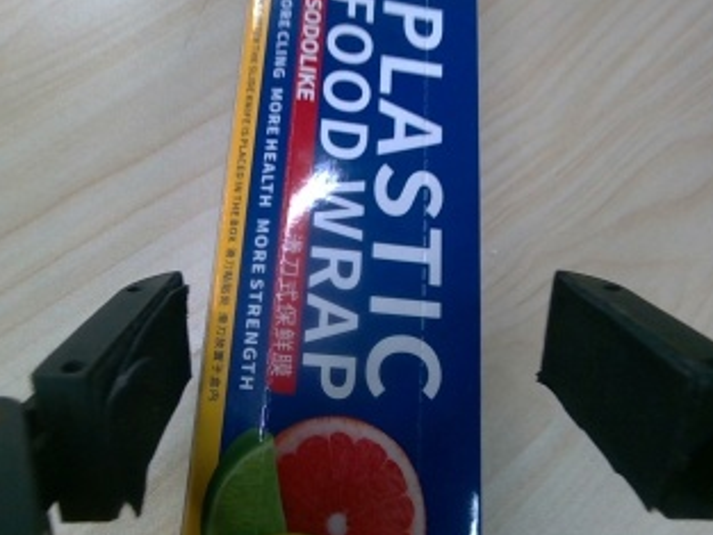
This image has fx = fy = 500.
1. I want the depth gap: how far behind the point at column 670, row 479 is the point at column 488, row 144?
Around 94 millimetres.
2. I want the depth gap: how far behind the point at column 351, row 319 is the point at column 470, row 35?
Around 24 millimetres.
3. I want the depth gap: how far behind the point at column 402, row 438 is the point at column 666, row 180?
Around 81 millimetres.
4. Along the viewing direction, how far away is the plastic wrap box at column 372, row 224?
Around 102 millimetres.
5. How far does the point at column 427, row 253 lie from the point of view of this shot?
Around 102 millimetres.
